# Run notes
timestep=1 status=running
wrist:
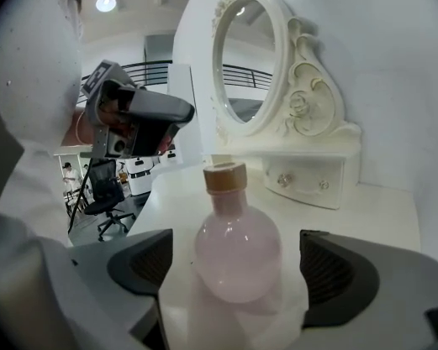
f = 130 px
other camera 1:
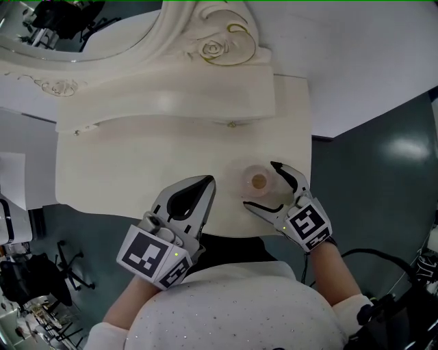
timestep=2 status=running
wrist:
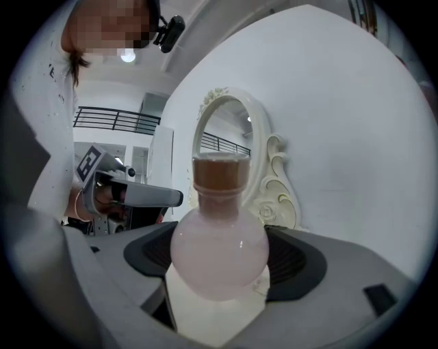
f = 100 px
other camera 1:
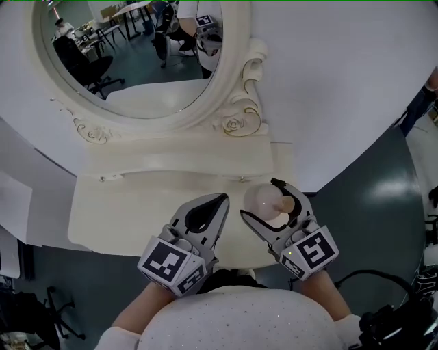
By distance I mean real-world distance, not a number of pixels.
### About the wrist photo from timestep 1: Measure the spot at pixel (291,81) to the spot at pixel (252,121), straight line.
They're about 18.8 cm apart.

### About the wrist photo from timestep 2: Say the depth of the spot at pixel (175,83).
Roughly 382.3 cm from the viewpoint.

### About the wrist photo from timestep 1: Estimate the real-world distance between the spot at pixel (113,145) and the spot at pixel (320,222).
They're about 31.1 cm apart.

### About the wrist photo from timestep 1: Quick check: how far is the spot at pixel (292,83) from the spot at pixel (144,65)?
roughly 462.7 cm

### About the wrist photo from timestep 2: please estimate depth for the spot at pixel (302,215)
About 24.0 cm.

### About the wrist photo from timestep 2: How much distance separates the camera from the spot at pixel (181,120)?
Close to 111.3 cm.

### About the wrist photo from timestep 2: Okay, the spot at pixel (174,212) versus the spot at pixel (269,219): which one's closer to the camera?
Pretty sure it's the spot at pixel (269,219).

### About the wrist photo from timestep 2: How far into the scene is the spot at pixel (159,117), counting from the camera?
Estimated at 338.3 cm.

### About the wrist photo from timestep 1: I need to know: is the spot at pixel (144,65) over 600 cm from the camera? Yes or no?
no

